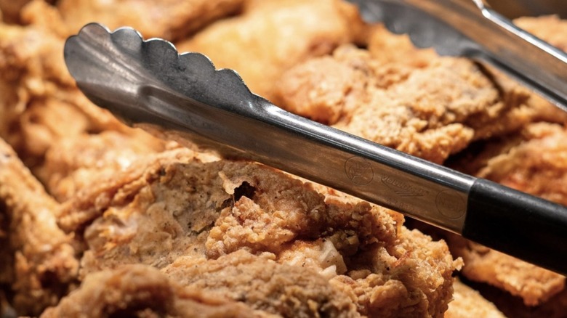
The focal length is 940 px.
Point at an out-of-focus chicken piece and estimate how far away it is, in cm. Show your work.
Position in the image: (403, 100)
Opposite edges: (279, 87), (528, 115)
Apparent span = √((528 - 279)² + (115 - 87)²) = 251 px
True span ≈ 9.5 cm
Depth = focal length × true span / apparent span = 940 × 9.5 / 251 = 35.6 cm
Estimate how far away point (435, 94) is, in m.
0.352
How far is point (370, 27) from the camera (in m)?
0.421
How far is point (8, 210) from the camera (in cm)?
37.1
